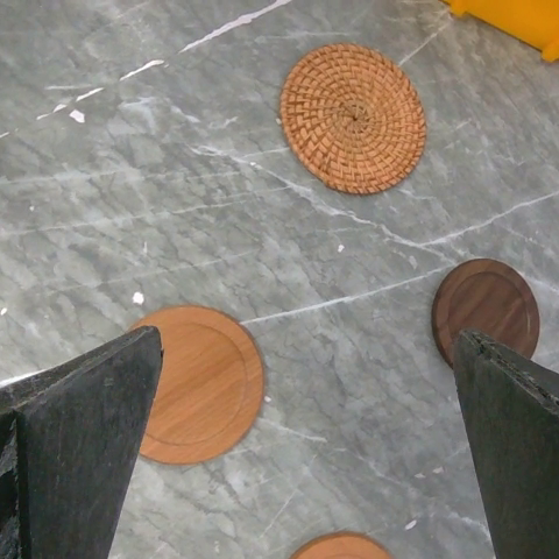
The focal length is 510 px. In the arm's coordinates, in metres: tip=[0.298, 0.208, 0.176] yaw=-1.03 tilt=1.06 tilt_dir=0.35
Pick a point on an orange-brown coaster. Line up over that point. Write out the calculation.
Orange-brown coaster: pixel (209, 393)
Spot straight below the gripper: (233, 348)
Gap right in the picture ≈ -0.013 m
Gap up in the picture ≈ -0.026 m
Picture right, in the arm's axes = (cos(yaw), sin(yaw)) = (cos(-1.03), sin(-1.03)) = (0.515, -0.857)
Picture up, in the arm's axes = (-sin(yaw), cos(yaw)) = (0.857, 0.515)
Move = gap right × picture right + gap up × picture up = -0.013 × (0.515, -0.857) + (-0.026) × (0.857, 0.515) = (-0.029, -0.002) m
Target = tip + move = (0.298, 0.208) + (-0.029, -0.002) = (0.269, 0.206) m
Distance to move = √((-0.029)² + (-0.002)²) = 0.029 m
Already lined up (within 0.02 m)? 0.029 ≥ 0.02, so no
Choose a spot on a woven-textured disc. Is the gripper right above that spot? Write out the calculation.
Woven-textured disc: pixel (348, 101)
Spot straight below the gripper: (233, 348)
Gap right in the picture ≈ 0.073 m
Gap up in the picture ≈ 0.167 m
Picture right, in the arm's axes = (cos(yaw), sin(yaw)) = (cos(-1.03), sin(-1.03)) = (0.515, -0.857)
Picture up, in the arm's axes = (-sin(yaw), cos(yaw)) = (0.857, 0.515)
Move = gap right × picture right + gap up × picture up = 0.073 × (0.515, -0.857) + 0.167 × (0.857, 0.515) = (0.181, 0.023) m
Target = tip + move = (0.298, 0.208) + (0.181, 0.023) = (0.479, 0.231) m
Distance to move = √(0.181² + 0.023²) = 0.182 m
Lined up (within 0.02 m)? 0.182 ≥ 0.02, so no
